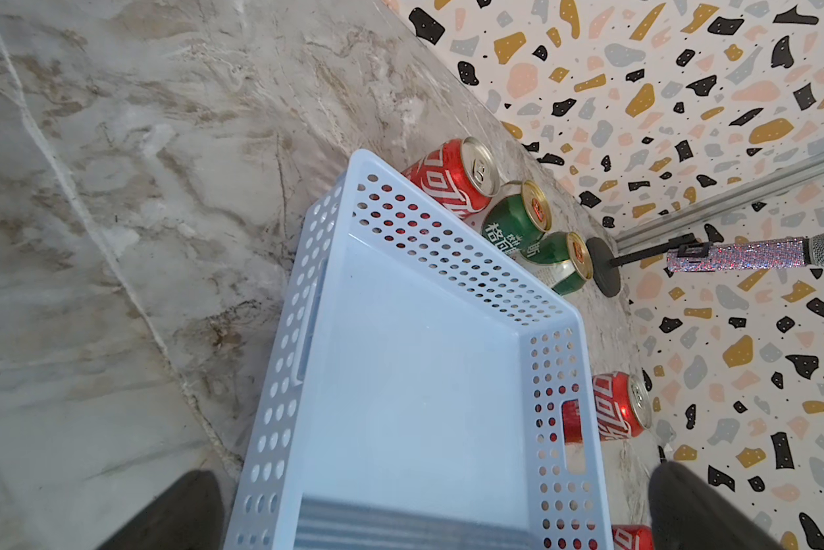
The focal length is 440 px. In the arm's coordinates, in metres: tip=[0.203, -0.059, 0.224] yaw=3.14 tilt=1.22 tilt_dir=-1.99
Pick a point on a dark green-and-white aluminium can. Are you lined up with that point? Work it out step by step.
Dark green-and-white aluminium can: at (557, 260)
Spot straight below the gripper: (116, 517)
Gap right in the picture ≈ 0.301 m
Gap up in the picture ≈ 0.215 m
Picture right, in the arm's axes = (cos(yaw), sin(yaw)) = (cos(3.14), sin(3.14)) = (-1.000, 0.002)
Picture up, in the arm's axes = (-sin(yaw), cos(yaw)) = (-0.002, -1.000)
Move = gap right * picture right + gap up * picture up = 0.301 * (-1.000, 0.002) + 0.215 * (-0.002, -1.000) = (-0.301, -0.214) m
Goal = tip + move = (0.203, -0.059) + (-0.301, -0.214) = (-0.098, -0.273) m
Length of the move = sqrt((-0.301)^2 + (-0.214)^2) = 0.369 m
Lined up (within 0.02 m)? 0.369 >= 0.02, so no
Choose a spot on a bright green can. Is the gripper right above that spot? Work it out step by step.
Bright green can: at (518, 222)
Spot straight below the gripper: (116, 517)
Gap right in the picture ≈ 0.229 m
Gap up in the picture ≈ 0.223 m
Picture right, in the arm's axes = (cos(yaw), sin(yaw)) = (cos(3.14), sin(3.14)) = (-1.000, 0.002)
Picture up, in the arm's axes = (-sin(yaw), cos(yaw)) = (-0.002, -1.000)
Move = gap right * picture right + gap up * picture up = 0.229 * (-1.000, 0.002) + 0.223 * (-0.002, -1.000) = (-0.229, -0.223) m
Goal = tip + move = (0.203, -0.059) + (-0.229, -0.223) = (-0.026, -0.282) m
Length of the move = sqrt((-0.229)^2 + (-0.223)^2) = 0.320 m
Lined up (within 0.02 m)? 0.320 >= 0.02, so no
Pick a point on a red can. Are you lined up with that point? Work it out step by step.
Red can: at (457, 175)
Spot straight below the gripper: (116, 517)
Gap right in the picture ≈ 0.137 m
Gap up in the picture ≈ 0.220 m
Picture right, in the arm's axes = (cos(yaw), sin(yaw)) = (cos(3.14), sin(3.14)) = (-1.000, 0.002)
Picture up, in the arm's axes = (-sin(yaw), cos(yaw)) = (-0.002, -1.000)
Move = gap right * picture right + gap up * picture up = 0.137 * (-1.000, 0.002) + 0.220 * (-0.002, -1.000) = (-0.137, -0.220) m
Goal = tip + move = (0.203, -0.059) + (-0.137, -0.220) = (0.066, -0.279) m
Length of the move = sqrt((-0.137)^2 + (-0.220)^2) = 0.259 m
Lined up (within 0.02 m)? 0.259 >= 0.02, so no
